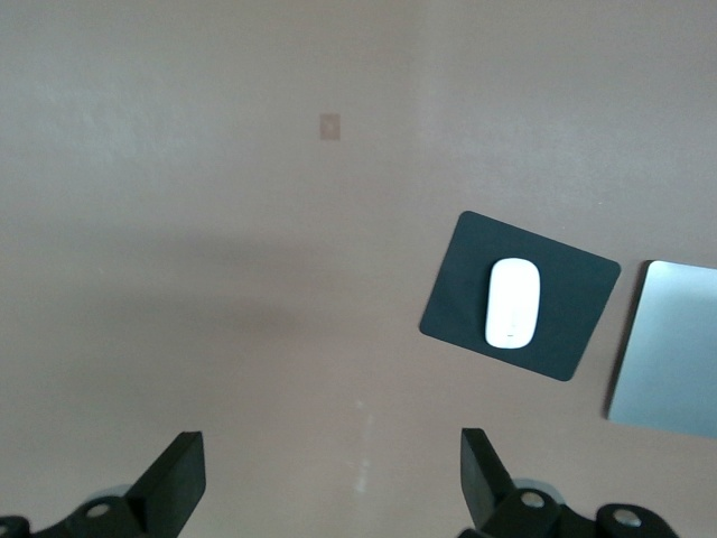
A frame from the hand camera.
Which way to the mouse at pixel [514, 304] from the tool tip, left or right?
right
